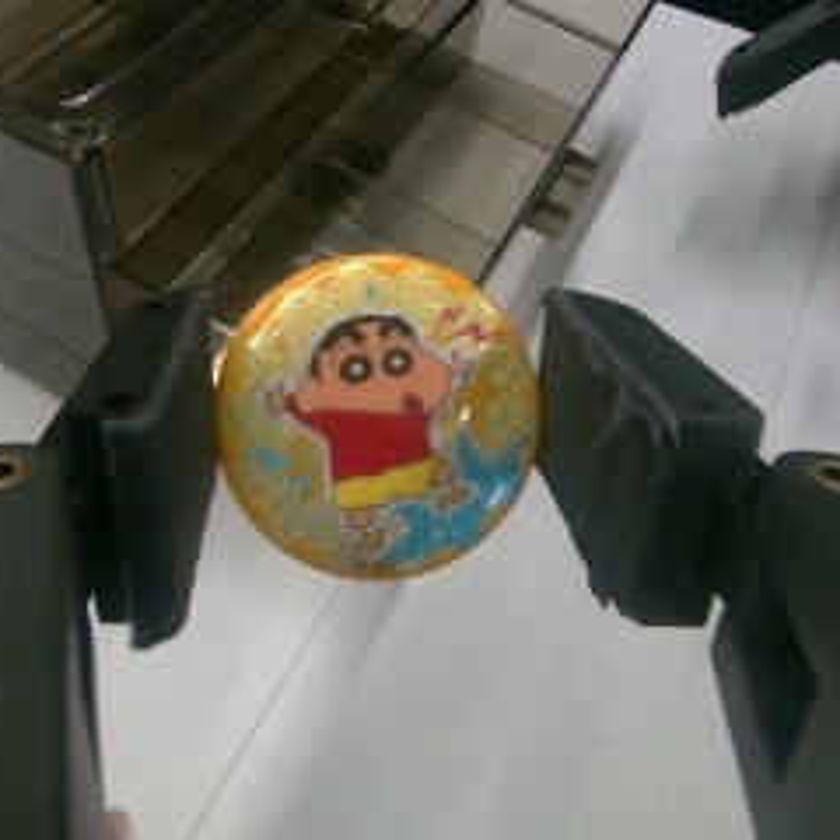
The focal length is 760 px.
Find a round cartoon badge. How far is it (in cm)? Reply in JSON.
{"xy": [379, 376], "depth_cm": 9.2}
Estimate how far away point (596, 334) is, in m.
0.093
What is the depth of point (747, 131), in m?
0.334
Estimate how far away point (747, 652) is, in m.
0.073
